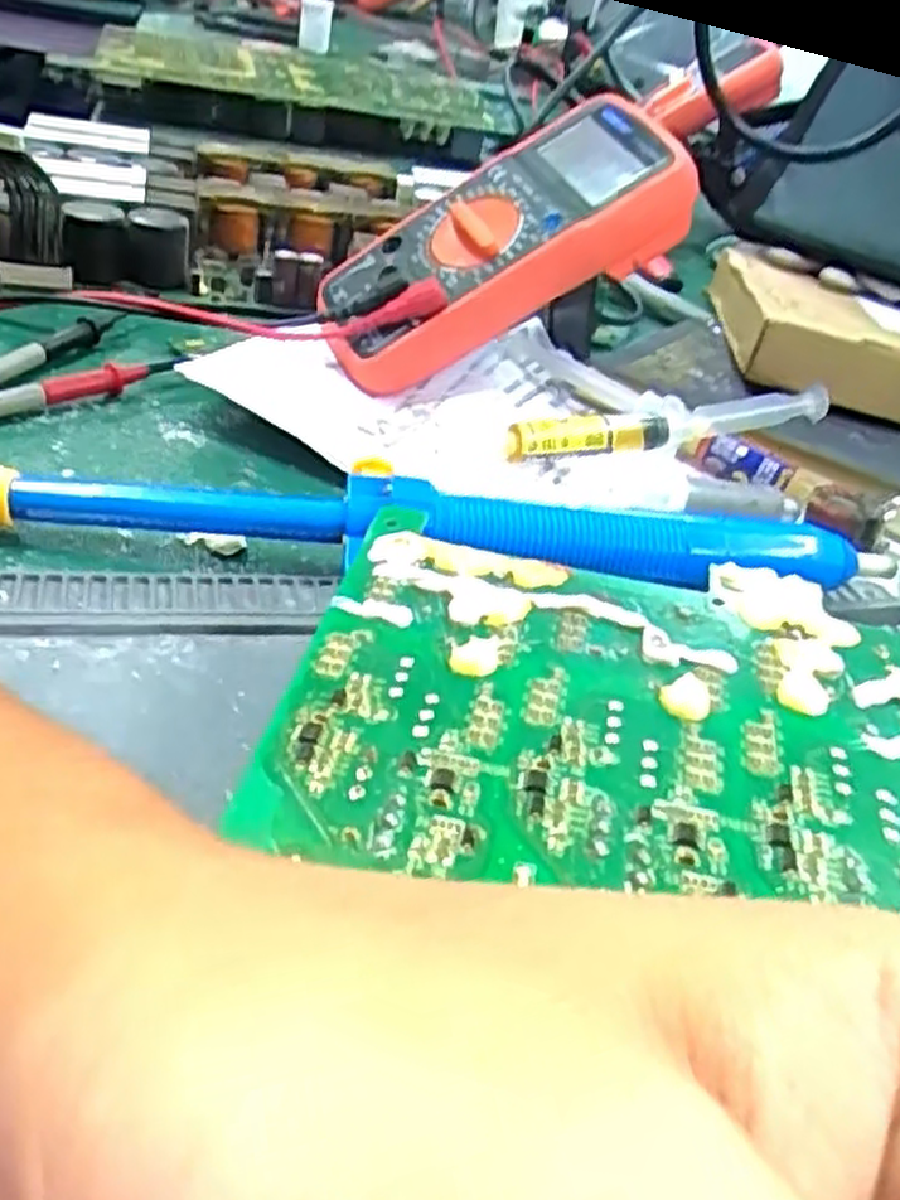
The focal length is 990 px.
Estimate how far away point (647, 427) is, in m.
0.42
